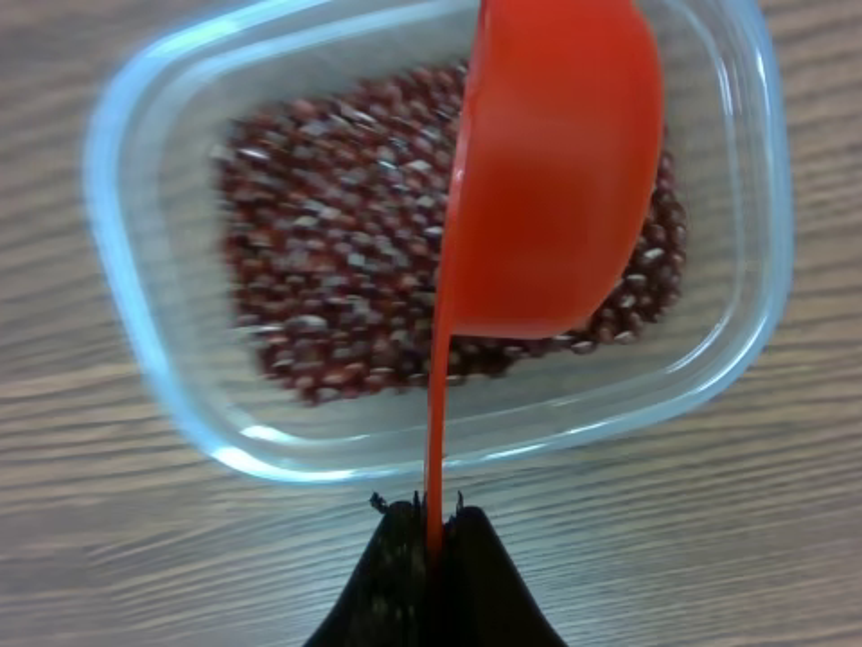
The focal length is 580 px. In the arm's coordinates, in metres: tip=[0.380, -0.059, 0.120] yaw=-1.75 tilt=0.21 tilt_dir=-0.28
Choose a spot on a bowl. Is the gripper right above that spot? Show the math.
Bowl: pixel (279, 51)
Spot straight below the gripper: (446, 375)
Offset right in the picture ≈ -0.056 m
Offset up in the picture ≈ 0.100 m
Picture right, in the arm's axes = (cos(yaw), sin(yaw)) = (cos(-1.75), sin(-1.75)) = (-0.178, -0.984)
Picture up, in the arm's axes = (-sin(yaw), cos(yaw)) = (0.984, -0.178)
Move = offset right × picture right + offset up × picture up = -0.056 × (-0.178, -0.984) + 0.100 × (0.984, -0.178) = (0.108, 0.037) m
Target = tip + move = (0.380, -0.059) + (0.108, 0.037) = (0.488, -0.022) m
Length of the move = √(0.108² + 0.037²) = 0.114 m
Lined up (within 0.02 m)? 0.114 ≥ 0.02, so no
